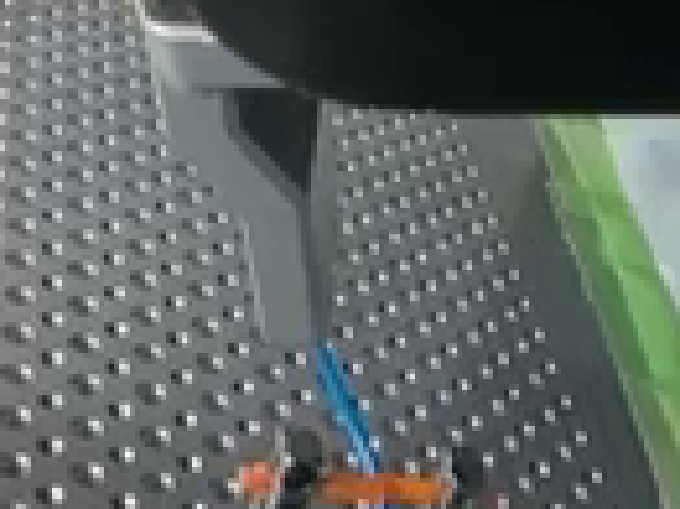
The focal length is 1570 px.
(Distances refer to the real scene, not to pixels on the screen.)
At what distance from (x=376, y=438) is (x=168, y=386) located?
0.067 meters

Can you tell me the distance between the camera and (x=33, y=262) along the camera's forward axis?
1.742ft

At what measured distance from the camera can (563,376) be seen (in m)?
0.573

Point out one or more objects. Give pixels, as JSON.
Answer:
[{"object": "forked clip", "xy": [345, 485]}]

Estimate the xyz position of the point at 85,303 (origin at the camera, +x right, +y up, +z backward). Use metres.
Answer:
(-0.082, -0.016, -0.521)

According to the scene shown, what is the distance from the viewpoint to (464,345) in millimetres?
570

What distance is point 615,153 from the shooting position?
75.8 cm

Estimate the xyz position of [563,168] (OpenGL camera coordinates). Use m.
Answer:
(0.103, 0.040, -0.723)

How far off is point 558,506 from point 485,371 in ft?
0.228

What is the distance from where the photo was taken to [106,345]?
19.86 inches

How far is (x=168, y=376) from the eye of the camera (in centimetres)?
50.1

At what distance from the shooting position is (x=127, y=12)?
712 millimetres

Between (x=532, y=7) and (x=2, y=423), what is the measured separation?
0.392 meters

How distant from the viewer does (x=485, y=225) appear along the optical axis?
652mm
